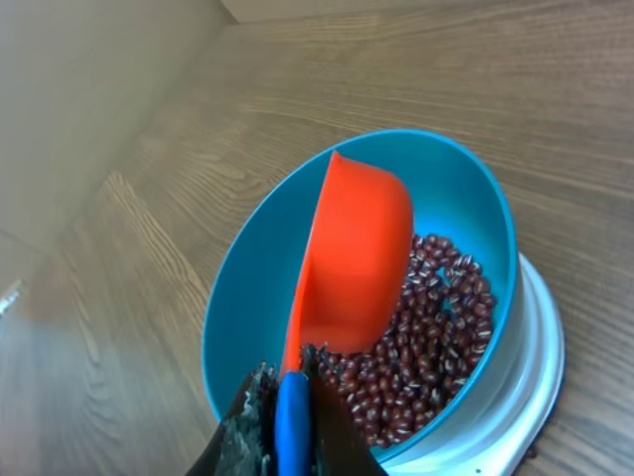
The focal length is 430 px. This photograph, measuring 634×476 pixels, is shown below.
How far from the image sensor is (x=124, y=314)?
0.53 m

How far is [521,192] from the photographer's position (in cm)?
28.3

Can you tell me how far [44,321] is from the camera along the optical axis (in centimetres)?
68.0

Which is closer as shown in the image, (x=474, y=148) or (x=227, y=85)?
(x=474, y=148)

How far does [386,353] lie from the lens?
0.23 m

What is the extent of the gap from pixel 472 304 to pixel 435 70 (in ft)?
0.87

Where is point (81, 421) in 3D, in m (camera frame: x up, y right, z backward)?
(-0.203, -0.262, -0.463)

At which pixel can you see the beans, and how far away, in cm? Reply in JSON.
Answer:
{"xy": [443, 329], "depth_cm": 21.8}

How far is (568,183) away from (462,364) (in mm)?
141

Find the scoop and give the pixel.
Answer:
(358,251)

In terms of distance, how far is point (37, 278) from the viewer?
82.4 centimetres

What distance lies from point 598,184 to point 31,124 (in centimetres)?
90.4

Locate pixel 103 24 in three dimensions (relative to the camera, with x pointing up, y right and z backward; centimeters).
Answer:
(40.3, -40.3, -78.5)

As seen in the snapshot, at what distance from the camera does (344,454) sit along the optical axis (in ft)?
0.20

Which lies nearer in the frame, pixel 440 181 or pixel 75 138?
pixel 440 181

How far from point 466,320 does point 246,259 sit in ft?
0.43

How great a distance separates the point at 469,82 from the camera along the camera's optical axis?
365mm

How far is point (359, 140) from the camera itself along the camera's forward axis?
0.24m

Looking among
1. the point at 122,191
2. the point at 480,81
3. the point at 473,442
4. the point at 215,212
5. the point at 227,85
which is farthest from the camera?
the point at 122,191

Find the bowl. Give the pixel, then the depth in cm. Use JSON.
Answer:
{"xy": [258, 286], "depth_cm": 26.9}
